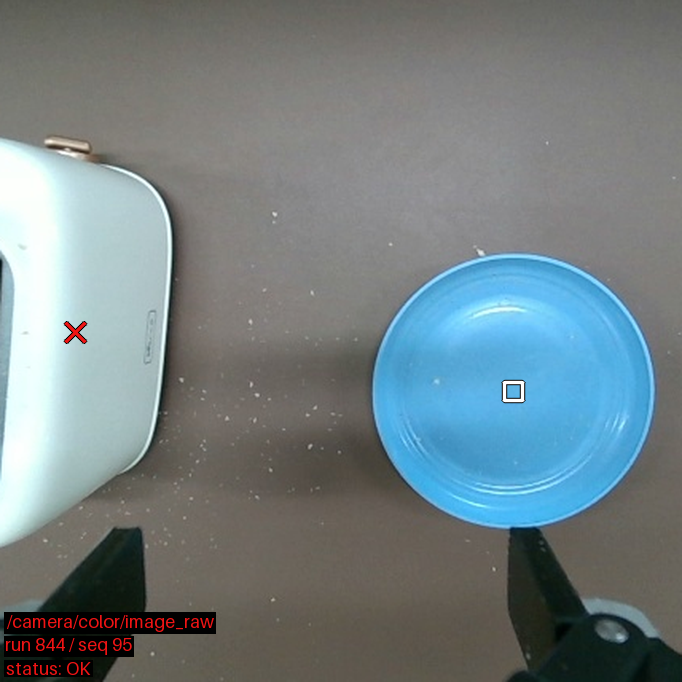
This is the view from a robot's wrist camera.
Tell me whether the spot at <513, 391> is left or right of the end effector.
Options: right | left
right
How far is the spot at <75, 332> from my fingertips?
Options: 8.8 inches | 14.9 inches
8.8 inches
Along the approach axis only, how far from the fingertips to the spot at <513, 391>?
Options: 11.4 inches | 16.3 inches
11.4 inches
